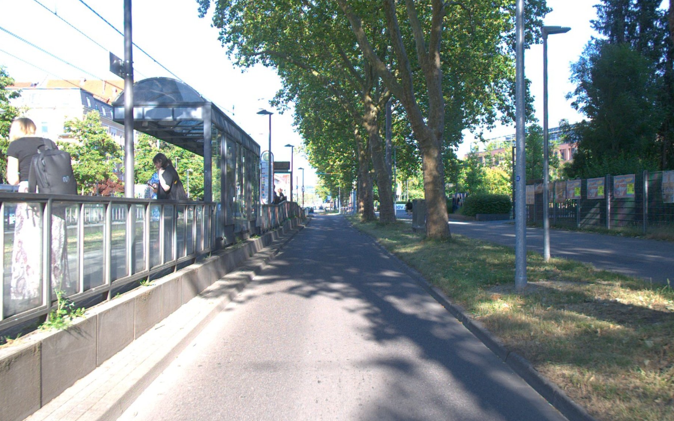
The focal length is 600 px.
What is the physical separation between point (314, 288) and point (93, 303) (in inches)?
218

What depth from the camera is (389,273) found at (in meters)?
12.9

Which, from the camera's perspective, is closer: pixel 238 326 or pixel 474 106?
pixel 238 326

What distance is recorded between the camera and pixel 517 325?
6663 millimetres

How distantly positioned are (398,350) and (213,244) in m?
5.42

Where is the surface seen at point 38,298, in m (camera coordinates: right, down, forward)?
(-2.13, 0.60, 4.30)

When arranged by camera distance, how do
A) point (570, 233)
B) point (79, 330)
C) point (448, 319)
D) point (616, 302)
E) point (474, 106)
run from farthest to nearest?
point (474, 106), point (570, 233), point (448, 319), point (616, 302), point (79, 330)

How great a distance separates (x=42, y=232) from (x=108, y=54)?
2.77m

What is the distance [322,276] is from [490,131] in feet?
84.6

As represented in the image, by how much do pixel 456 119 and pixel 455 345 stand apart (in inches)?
1466

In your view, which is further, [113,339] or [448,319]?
[448,319]

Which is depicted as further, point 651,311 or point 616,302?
point 616,302

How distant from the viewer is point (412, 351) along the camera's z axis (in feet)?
20.5

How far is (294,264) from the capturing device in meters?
14.7

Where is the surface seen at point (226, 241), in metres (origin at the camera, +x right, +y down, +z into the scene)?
(-2.36, 0.63, 12.81)

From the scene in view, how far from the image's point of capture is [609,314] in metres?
6.59

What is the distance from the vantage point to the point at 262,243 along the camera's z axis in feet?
58.3

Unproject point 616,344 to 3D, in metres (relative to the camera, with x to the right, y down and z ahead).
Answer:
(2.53, 1.16, 5.41)

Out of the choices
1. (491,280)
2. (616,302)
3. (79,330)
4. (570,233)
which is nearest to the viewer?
(79,330)

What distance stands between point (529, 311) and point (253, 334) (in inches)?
132

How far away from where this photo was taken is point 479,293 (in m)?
8.72

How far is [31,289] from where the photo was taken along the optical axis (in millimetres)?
4617

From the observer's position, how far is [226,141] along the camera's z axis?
1267cm
